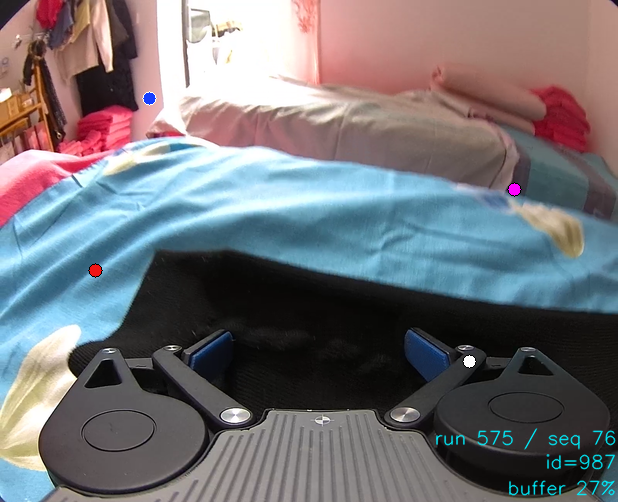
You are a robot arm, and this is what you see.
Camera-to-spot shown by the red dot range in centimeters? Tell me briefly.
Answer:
Roughly 20.0 cm from the viewpoint.
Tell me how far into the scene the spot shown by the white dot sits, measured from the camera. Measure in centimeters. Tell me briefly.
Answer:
Looks like 8.6 cm.
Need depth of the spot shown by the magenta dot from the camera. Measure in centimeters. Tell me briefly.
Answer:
About 64.2 cm.
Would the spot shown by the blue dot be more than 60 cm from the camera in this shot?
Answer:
Yep.
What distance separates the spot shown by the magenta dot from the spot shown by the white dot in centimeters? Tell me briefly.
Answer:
Roughly 77.1 cm.
